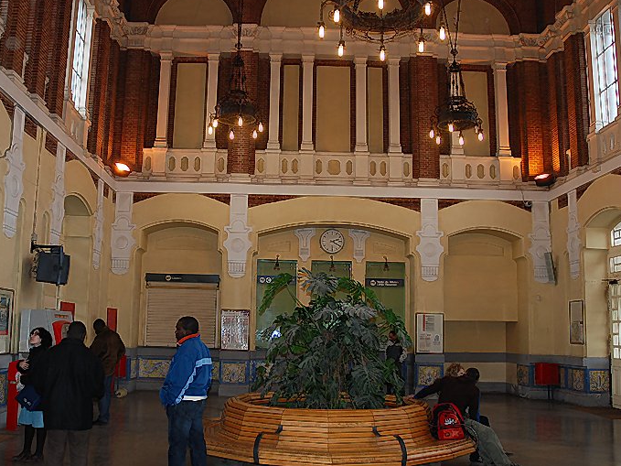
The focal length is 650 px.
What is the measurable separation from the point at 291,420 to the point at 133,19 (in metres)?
13.0

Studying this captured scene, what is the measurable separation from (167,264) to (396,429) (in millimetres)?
10920

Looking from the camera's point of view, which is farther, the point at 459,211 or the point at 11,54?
the point at 459,211

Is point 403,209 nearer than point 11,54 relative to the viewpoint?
No

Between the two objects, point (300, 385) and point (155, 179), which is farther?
point (155, 179)

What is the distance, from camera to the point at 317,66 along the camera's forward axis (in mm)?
16511

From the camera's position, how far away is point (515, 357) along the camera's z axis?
640 inches

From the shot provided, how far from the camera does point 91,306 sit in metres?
13.6

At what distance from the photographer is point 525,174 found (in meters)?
16.1

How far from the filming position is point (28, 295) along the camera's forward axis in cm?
1016

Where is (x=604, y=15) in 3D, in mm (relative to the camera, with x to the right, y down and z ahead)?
(6212, -4609, 14069)

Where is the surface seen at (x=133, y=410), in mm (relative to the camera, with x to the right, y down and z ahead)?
(-3178, 3177, 11409)

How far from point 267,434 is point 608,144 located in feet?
33.7

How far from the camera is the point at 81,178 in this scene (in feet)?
41.7

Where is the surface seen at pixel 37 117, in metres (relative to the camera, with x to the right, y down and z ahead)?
(-4.45, -1.88, 10.40)

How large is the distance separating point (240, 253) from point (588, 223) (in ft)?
25.2

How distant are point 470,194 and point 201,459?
11619mm

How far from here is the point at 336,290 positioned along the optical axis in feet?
23.9

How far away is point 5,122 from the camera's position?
9.25 m

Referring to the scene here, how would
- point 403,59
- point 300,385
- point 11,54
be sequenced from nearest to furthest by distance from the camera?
point 300,385
point 11,54
point 403,59

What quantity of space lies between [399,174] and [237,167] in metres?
3.92

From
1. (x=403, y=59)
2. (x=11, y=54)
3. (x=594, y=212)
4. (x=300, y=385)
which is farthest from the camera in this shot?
(x=403, y=59)

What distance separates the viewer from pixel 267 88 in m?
16.1
